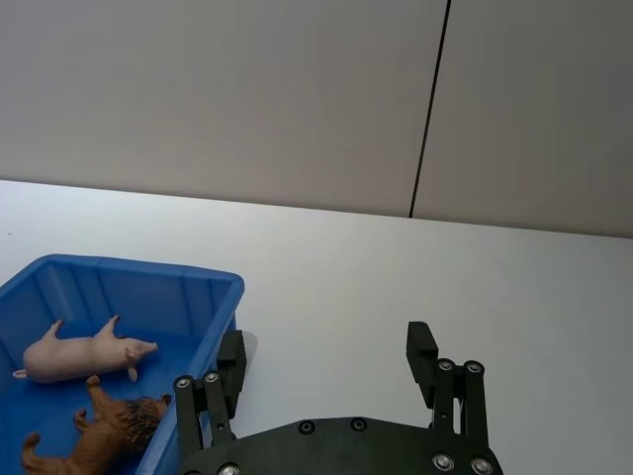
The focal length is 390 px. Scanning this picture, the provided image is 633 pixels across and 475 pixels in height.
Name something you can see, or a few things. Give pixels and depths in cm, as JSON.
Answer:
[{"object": "pig", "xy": [84, 352], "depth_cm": 29.4}, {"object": "lion", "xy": [104, 435], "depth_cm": 24.0}]

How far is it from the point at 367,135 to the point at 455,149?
113mm

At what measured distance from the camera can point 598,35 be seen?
0.404 m

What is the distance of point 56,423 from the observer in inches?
10.77

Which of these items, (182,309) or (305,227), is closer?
(182,309)

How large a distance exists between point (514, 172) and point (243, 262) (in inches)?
14.14

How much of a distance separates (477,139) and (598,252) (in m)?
0.210

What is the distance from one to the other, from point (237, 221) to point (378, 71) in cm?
25.9

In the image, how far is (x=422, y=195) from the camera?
53.4cm

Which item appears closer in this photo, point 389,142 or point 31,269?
point 31,269

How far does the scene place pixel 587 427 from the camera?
29.0 centimetres

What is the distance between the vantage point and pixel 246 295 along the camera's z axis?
0.402 m

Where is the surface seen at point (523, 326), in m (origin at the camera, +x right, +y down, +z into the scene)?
(0.203, 0.086, 0.376)

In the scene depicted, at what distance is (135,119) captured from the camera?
53.4 cm

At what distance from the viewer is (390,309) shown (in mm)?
391

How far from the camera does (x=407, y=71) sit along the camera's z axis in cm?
45.6

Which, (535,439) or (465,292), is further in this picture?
(465,292)

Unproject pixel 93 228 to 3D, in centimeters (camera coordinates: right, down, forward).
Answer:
(-28.5, -1.3, 49.8)
